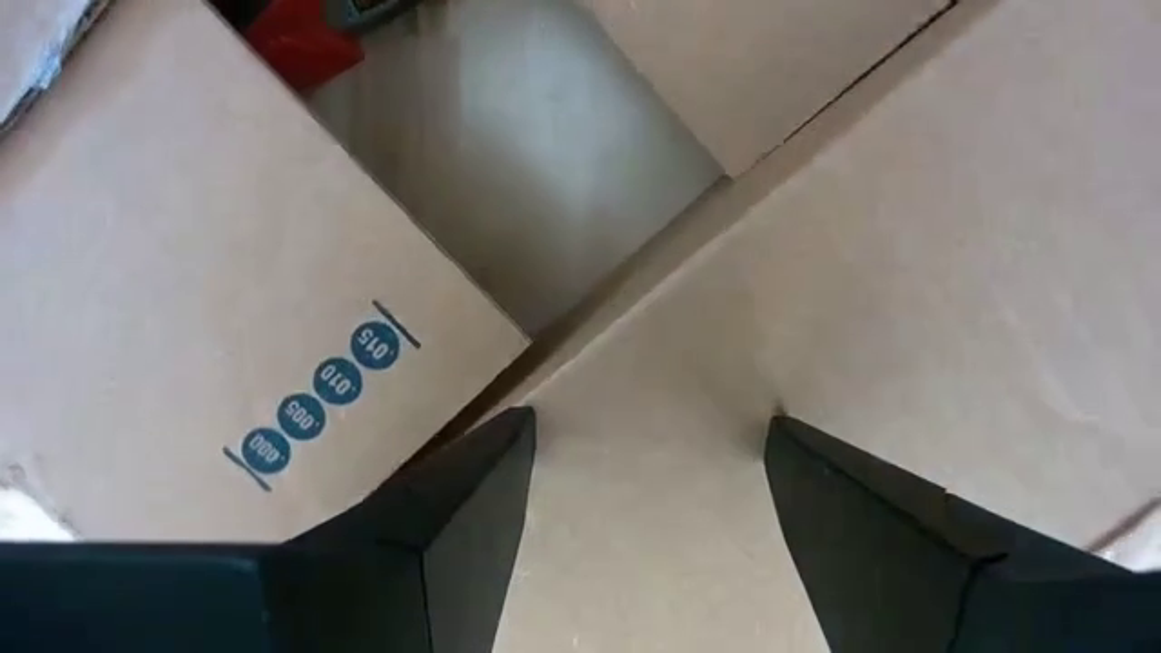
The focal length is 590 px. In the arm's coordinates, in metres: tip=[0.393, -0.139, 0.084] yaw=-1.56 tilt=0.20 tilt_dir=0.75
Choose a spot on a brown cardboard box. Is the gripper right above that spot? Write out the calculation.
Brown cardboard box: at (920, 300)
Where the gripper would land: (639, 434)
Offset right in the picture: about 0.047 m
Offset up in the picture: about 0.025 m
Picture right, in the arm's axes = (cos(yaw), sin(yaw)) = (cos(-1.56), sin(-1.56)) = (0.011, -1.000)
Picture up, in the arm's axes = (-sin(yaw), cos(yaw)) = (1.000, 0.011)
Move = offset right * picture right + offset up * picture up = 0.047 * (0.011, -1.000) + 0.025 * (1.000, 0.011) = (0.026, -0.047) m
Goal = tip + move = (0.393, -0.139) + (0.026, -0.047) = (0.419, -0.186) m
Length of the move = sqrt(0.026^2 + (-0.047)^2) = 0.054 m
Lined up (within 0.02 m)? 0.054 >= 0.02, so no
